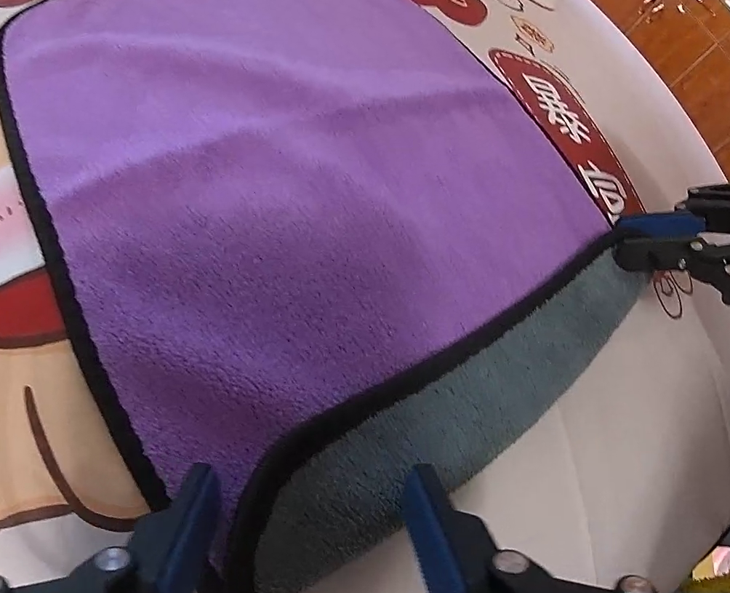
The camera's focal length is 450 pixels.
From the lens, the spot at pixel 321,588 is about 11.9 centimetres away.
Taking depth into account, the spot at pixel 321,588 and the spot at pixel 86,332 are 11.2 centimetres apart.
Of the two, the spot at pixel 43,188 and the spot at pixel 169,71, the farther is the spot at pixel 169,71.
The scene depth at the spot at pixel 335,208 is 17.6 centimetres.
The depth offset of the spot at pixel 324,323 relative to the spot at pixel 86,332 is 3.1 centimetres.
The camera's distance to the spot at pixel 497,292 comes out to 19.1 centimetres.
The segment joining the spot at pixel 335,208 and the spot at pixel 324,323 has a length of 5.0 centimetres.
